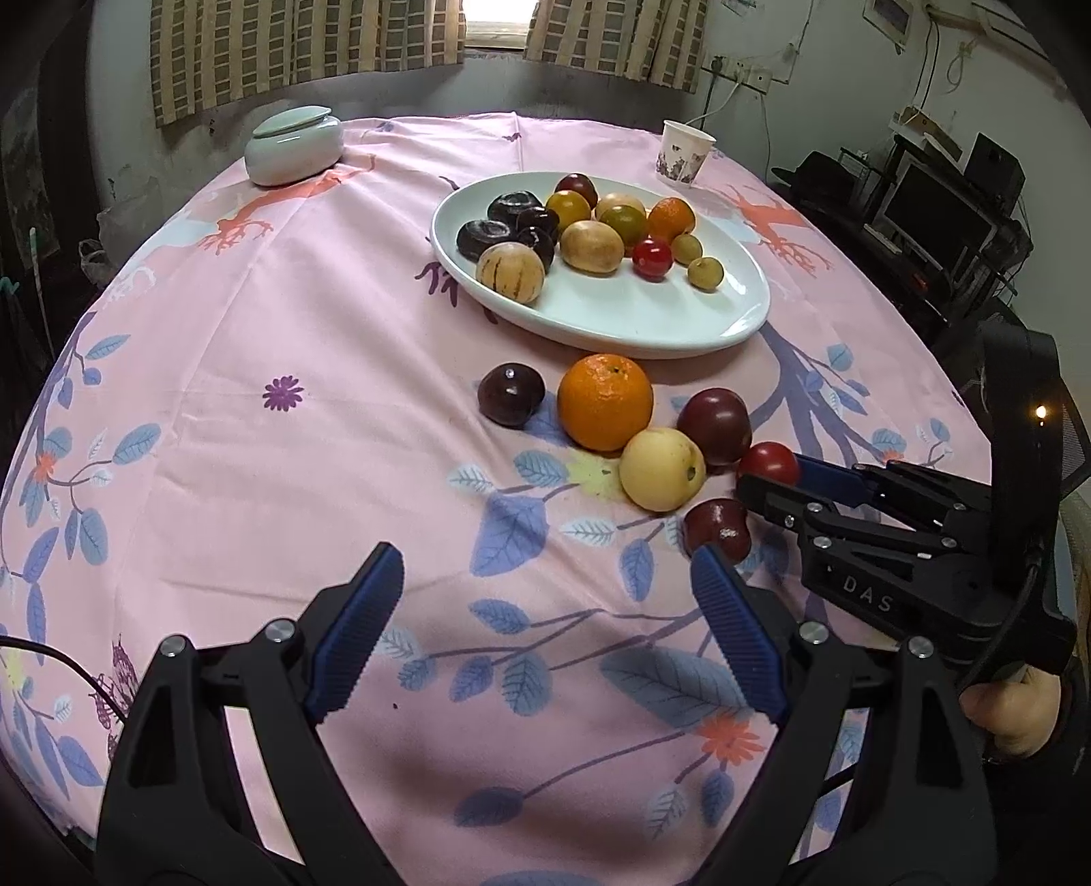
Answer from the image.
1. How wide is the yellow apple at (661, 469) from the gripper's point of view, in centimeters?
About 3.6 cm, judging by the image.
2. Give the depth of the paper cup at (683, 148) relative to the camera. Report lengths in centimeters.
Roughly 42.2 cm.
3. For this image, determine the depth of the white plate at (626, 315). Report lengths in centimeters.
Estimated at 26.7 cm.
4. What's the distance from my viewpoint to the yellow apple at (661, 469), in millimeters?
Approximately 168 mm.
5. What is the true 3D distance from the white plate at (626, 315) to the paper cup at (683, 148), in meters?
Best guess: 0.345 m.
